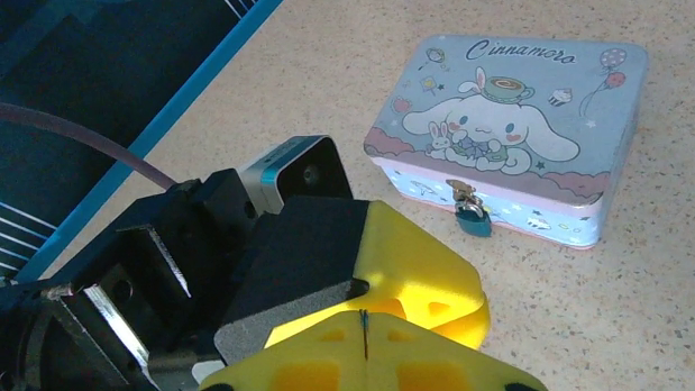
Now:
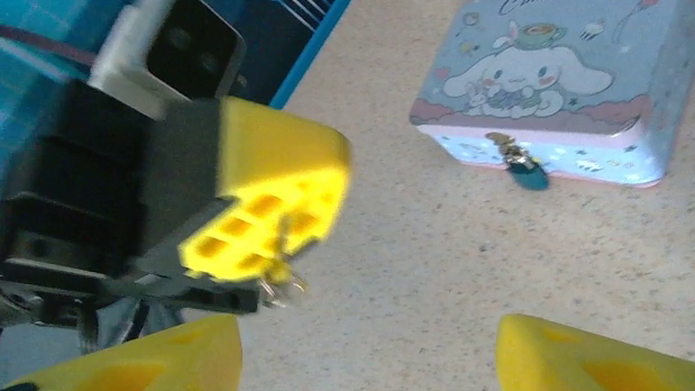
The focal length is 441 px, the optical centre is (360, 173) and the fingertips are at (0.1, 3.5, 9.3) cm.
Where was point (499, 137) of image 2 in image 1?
[459, 185]
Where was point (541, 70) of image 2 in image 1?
[509, 126]
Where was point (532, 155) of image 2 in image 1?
[485, 205]
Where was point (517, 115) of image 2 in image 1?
[482, 167]
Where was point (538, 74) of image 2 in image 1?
[505, 129]
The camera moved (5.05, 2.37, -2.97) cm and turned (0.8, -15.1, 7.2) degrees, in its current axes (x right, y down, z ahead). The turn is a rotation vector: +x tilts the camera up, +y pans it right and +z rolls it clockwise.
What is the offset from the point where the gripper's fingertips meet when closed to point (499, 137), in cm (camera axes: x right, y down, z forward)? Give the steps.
Match in image 1: (459, 185)
Lens distortion: small
Corrected for the turn = (459, 185) rotated by (-0.8, 15.1, -7.2) degrees = (593, 171)
Disparity in x = 593 - 499 = 94 px
Pixels from centre = 593 - 360 = 233 px
Depth = (focal length * move right - pixels from centre * move ahead) / disparity = (441 * 5.05 - 233 * (-2.97)) / 94 = (2227.05 - (-692.01)) / 94 = 2919.06 / 94 = 31.1 cm
Right of the camera = (x - centre x) * depth / focal length = (499 - 360) * 31.1 / 441 = 9.8 cm
Down from the camera = (y - centre y) * depth / focal length = (137 - 173) * 31.1 / 441 = -2.5 cm
Offset = (right, down, depth) - fingertips = (9.8, -2.5, 31.1) - (0.1, 3.5, 9.3) = (9.7, -6.0, 21.8) cm
Would closing now pinch that exact spot? no
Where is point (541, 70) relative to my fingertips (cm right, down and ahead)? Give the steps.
Match in image 1: (509, 126)
Lens distortion: small
Corrected for the turn = (509, 126) rotated by (-0.8, 15.1, -7.2) degrees = (646, 97)
Disparity in x = 646 - 541 = 105 px
Pixels from centre = 646 - 360 = 286 px
Depth = (focal length * move right - pixels from centre * move ahead) / disparity = (441 * 5.05 - 286 * (-2.97)) / 105 = (2227.05 - (-849.42)) / 105 = 3076.47 / 105 = 29.3 cm
Right of the camera = (x - centre x) * depth / focal length = (541 - 360) * 29.3 / 441 = 12.0 cm
Down from the camera = (y - centre y) * depth / focal length = (70 - 173) * 29.3 / 441 = -6.8 cm
Offset = (right, down, depth) - fingertips = (12.0, -6.8, 29.3) - (0.1, 3.5, 9.3) = (11.9, -10.3, 20.0) cm
Would closing now pinch that exact spot? no
